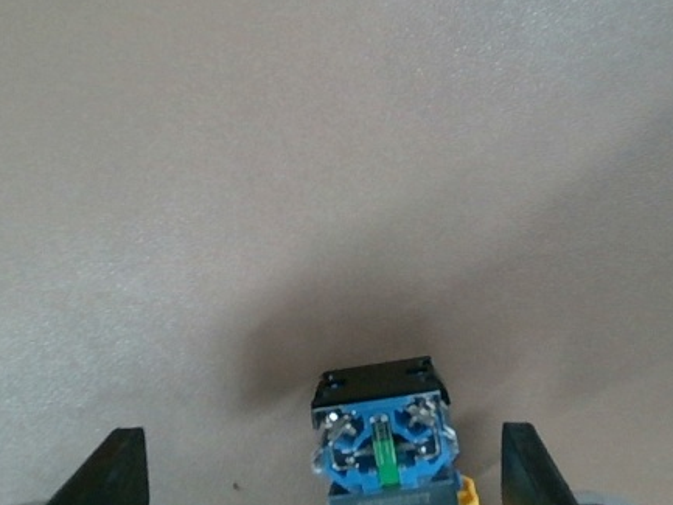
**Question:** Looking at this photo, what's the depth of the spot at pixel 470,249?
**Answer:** 17.1 centimeters

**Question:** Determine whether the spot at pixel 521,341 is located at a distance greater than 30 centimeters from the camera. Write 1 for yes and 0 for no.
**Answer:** 0

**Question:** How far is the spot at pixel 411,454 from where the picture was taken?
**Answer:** 15.4 centimeters

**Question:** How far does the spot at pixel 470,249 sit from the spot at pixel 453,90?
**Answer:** 4.5 centimeters

